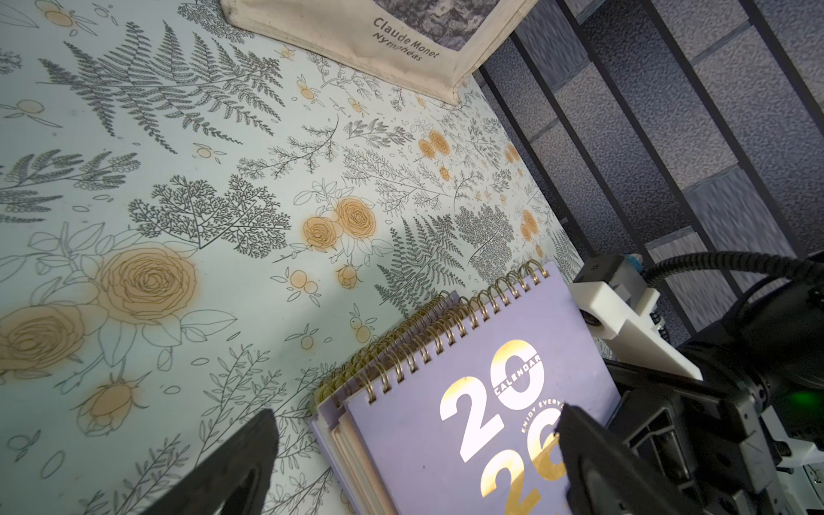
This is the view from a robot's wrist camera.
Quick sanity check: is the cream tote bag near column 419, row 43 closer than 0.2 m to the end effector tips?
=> nope
